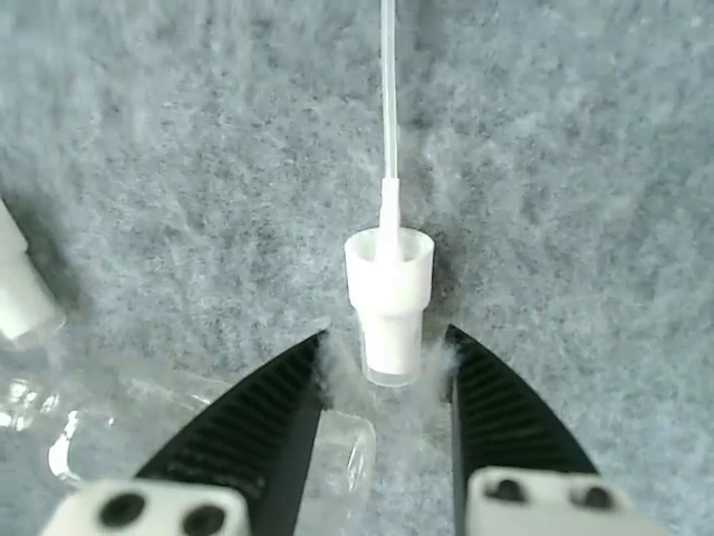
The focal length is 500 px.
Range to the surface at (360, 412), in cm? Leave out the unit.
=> 16.8
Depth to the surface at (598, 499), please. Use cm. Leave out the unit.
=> 7.4
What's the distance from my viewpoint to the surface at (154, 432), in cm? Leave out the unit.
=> 17.7
